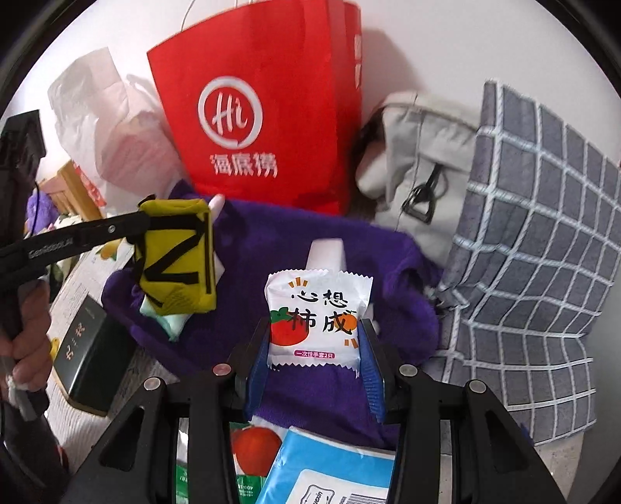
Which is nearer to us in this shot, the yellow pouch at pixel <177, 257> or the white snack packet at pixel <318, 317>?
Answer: The white snack packet.
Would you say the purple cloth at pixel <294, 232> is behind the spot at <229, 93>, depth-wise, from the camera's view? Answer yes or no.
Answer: Yes.
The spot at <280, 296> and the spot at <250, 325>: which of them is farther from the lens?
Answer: The spot at <250, 325>.
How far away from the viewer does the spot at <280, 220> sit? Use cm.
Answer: Roughly 28.1 cm.
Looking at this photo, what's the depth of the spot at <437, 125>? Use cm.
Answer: Roughly 16.5 cm.
